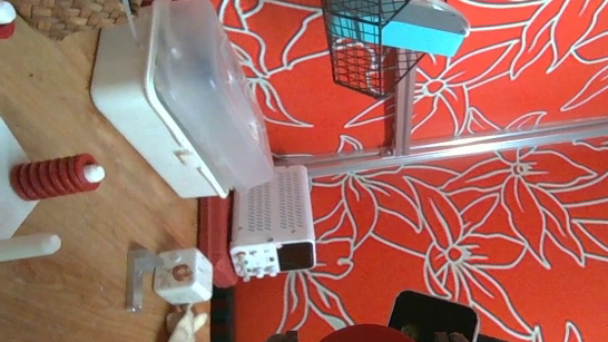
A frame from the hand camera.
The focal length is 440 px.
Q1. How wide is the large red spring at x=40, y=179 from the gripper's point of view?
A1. 0.027 m

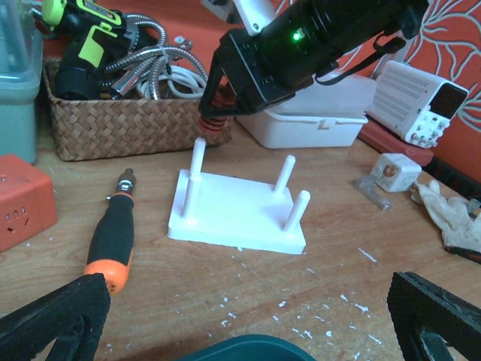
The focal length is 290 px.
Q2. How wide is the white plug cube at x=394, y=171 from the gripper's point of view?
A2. 0.076 m

